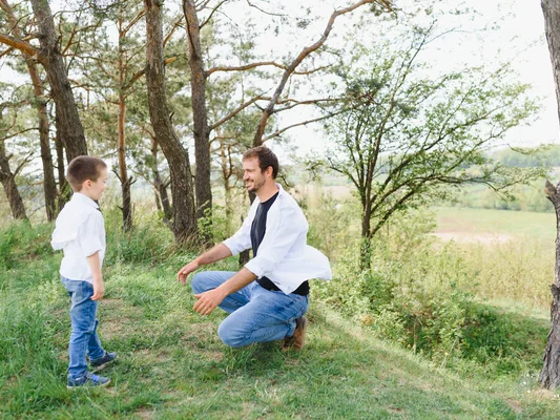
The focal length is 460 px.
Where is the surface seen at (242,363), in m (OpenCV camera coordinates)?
(-0.27, 1.08, 3.21)

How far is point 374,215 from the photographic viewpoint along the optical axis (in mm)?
13492

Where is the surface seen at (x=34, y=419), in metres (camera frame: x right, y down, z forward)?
(-1.30, 1.11, 2.42)

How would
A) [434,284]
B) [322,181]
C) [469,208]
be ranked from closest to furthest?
[434,284] < [322,181] < [469,208]

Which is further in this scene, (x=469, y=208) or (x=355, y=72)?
(x=469, y=208)

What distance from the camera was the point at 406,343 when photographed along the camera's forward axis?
8.56 meters

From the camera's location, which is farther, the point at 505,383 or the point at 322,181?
the point at 322,181

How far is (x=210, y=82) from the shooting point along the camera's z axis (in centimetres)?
1543

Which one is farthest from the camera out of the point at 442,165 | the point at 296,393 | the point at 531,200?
the point at 531,200

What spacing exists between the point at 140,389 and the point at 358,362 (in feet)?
5.36

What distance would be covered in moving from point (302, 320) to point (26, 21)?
28.5 feet

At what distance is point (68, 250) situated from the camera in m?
2.78

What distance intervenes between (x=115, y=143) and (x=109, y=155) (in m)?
0.57

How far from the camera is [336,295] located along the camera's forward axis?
8.81 metres

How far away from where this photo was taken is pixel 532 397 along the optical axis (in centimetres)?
355

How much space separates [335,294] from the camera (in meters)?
8.70

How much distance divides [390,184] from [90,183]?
10.9m

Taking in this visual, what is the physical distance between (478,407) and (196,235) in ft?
16.7

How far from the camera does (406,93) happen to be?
11.4m

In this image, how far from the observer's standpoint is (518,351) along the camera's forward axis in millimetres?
9619

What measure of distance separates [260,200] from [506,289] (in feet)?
47.1

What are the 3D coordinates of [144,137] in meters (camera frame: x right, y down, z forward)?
(-5.20, -2.80, 17.50)

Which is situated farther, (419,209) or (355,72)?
(419,209)
